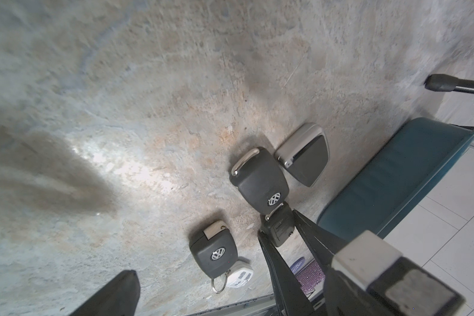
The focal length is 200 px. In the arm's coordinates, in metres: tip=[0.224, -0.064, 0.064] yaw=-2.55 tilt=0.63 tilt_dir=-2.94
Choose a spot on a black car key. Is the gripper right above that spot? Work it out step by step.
Black car key: at (257, 177)
Where the gripper would land: (186, 200)
Gap right in the picture ≈ 0.045 m
Gap up in the picture ≈ 0.007 m
Picture right, in the arm's axes = (cos(yaw), sin(yaw)) = (cos(-2.55), sin(-2.55)) = (-0.830, -0.558)
Picture up, in the arm's axes = (-sin(yaw), cos(yaw)) = (0.558, -0.830)
Move = gap right · picture right + gap up · picture up = 0.045 · (-0.830, -0.558) + 0.007 · (0.558, -0.830) = (-0.033, -0.031) m
Goal = tip + move = (0.224, -0.064) + (-0.033, -0.031) = (0.191, -0.095) m
Length of the move = √((-0.033)² + (-0.031)²) = 0.045 m
Lined up (within 0.02 m)? 0.045 ≥ 0.02, so no
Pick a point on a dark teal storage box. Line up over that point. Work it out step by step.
Dark teal storage box: at (419, 155)
Where the gripper would land: (186, 200)
Gap right in the picture ≈ 0.289 m
Gap up in the picture ≈ -0.059 m (measured parallel to the ground, though from here the point appears above the landing spot)
Picture right, in the arm's axes = (cos(yaw), sin(yaw)) = (cos(-2.55), sin(-2.55)) = (-0.830, -0.558)
Picture up, in the arm's axes = (-sin(yaw), cos(yaw)) = (0.558, -0.830)
Move = gap right · picture right + gap up · picture up = 0.289 · (-0.830, -0.558) + (-0.059) · (0.558, -0.830) = (-0.273, -0.112) m
Goal = tip + move = (0.224, -0.064) + (-0.273, -0.112) = (-0.049, -0.176) m
Length of the move = √((-0.273)² + (-0.112)²) = 0.295 m
Lined up before moving (within 0.02 m)? 0.295 ≥ 0.02, so no
